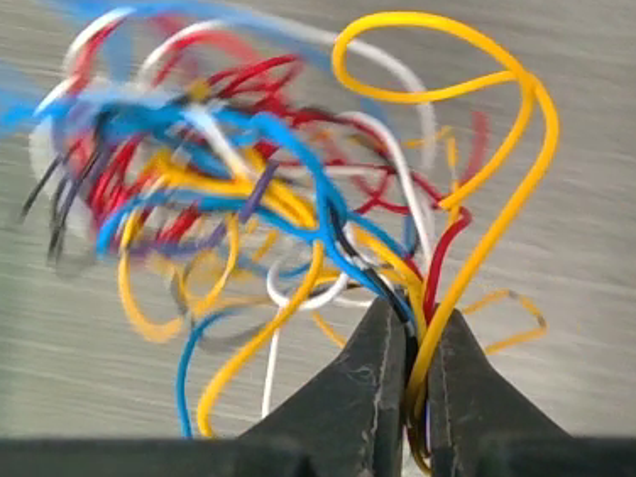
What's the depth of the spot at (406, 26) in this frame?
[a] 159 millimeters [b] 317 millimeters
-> [b] 317 millimeters
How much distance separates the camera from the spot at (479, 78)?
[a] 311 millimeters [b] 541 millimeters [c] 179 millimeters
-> [a] 311 millimeters
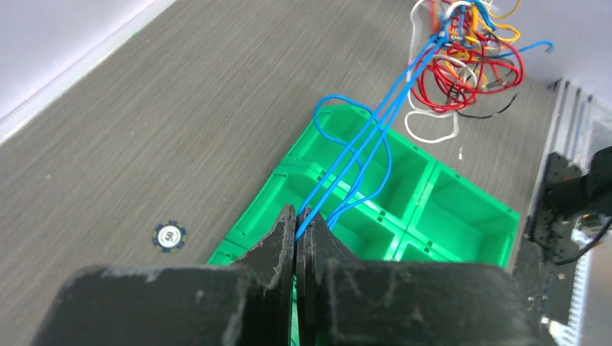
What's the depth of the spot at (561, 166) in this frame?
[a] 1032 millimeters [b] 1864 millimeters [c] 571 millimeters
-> [c] 571 millimeters
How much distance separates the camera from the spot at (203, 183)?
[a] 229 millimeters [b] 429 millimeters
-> [b] 429 millimeters
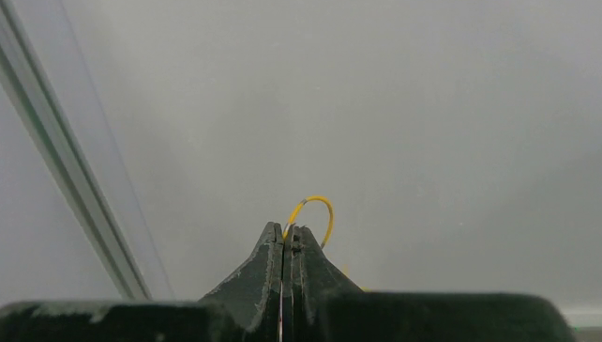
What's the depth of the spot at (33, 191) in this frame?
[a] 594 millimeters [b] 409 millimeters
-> [b] 409 millimeters
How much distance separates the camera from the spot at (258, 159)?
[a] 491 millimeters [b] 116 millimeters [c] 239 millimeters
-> [a] 491 millimeters
